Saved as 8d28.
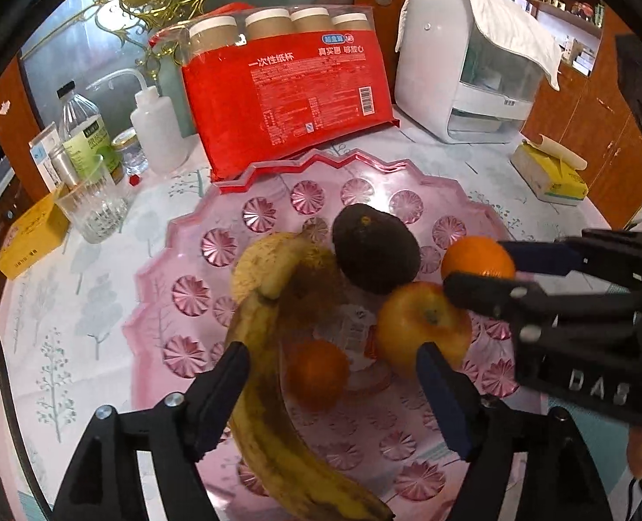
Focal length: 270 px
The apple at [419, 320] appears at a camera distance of 14.0 centimetres.
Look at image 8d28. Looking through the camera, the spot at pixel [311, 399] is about 13.8 centimetres away.
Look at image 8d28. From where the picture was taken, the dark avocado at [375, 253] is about 15.6 centimetres away.
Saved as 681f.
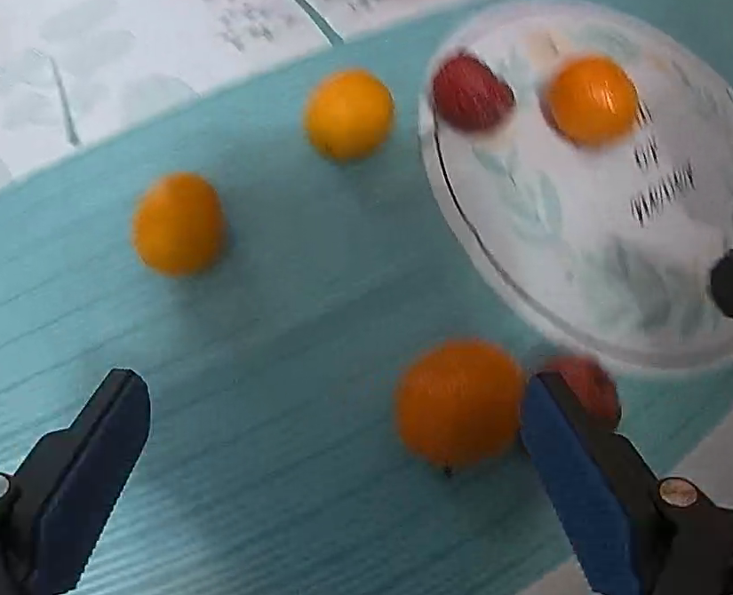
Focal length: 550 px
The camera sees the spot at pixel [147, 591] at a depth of 15.1 centimetres.
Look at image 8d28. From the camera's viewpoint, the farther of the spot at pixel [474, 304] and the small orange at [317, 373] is the small orange at [317, 373].
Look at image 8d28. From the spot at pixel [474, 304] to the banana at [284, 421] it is 10.3 centimetres.
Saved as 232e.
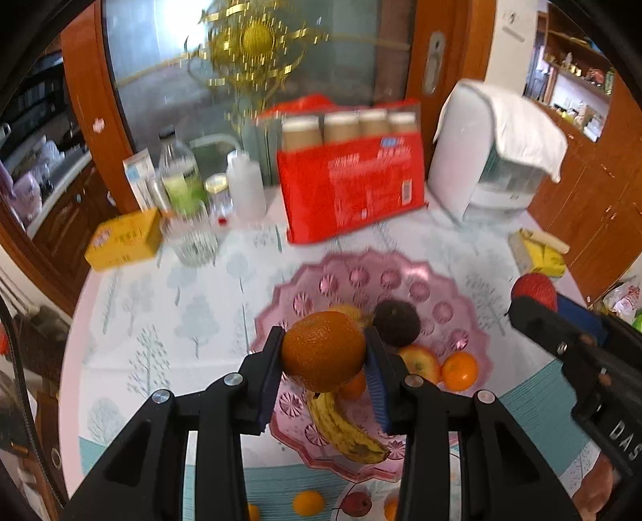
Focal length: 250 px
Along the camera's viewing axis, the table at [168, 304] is 33.9 centimetres out.
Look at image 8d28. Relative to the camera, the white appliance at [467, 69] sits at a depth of 25.7 centimetres.
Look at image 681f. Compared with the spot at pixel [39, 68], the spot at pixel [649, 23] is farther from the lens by 4.1 centimetres.
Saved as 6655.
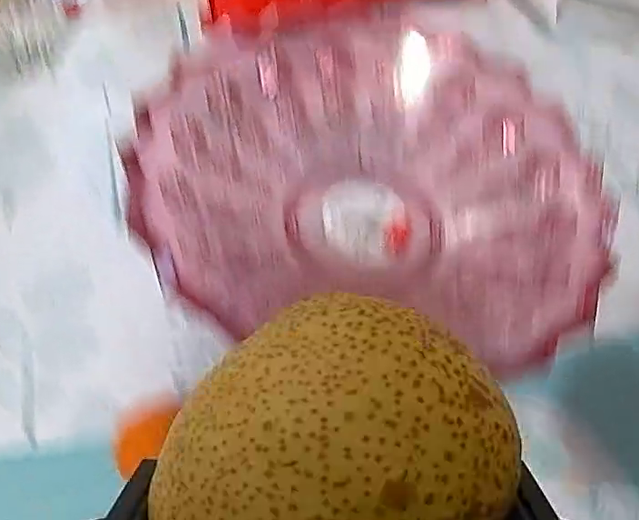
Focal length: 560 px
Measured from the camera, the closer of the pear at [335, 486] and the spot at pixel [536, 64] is the pear at [335, 486].
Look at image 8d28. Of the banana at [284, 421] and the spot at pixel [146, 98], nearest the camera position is the banana at [284, 421].
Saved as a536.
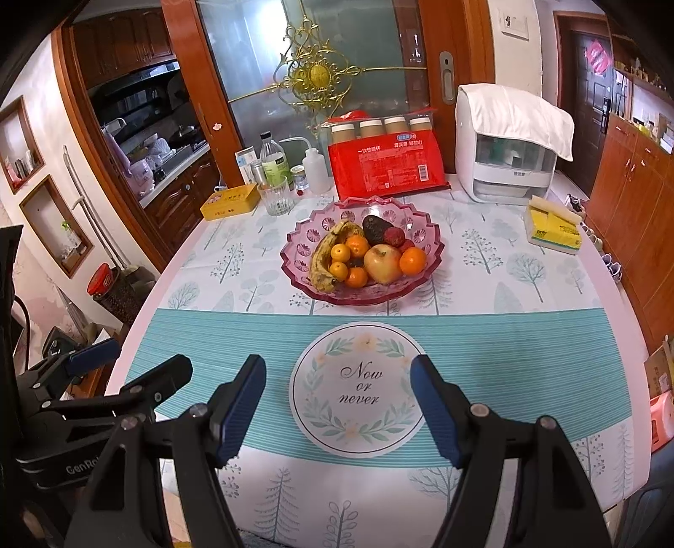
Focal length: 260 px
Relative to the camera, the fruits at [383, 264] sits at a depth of 39.6 centimetres.
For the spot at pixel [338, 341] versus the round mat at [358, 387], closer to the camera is the round mat at [358, 387].
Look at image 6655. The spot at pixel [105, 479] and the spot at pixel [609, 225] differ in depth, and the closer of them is the spot at pixel [105, 479].
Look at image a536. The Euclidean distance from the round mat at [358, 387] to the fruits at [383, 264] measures 18.9 centimetres.
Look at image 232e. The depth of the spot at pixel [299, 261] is 39.3 centimetres.
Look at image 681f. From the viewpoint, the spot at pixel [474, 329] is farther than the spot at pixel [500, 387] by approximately 3.9 centimetres.
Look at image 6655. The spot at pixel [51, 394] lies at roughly 26.4 centimetres from the camera.
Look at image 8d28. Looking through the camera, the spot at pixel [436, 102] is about 32.7 centimetres away.
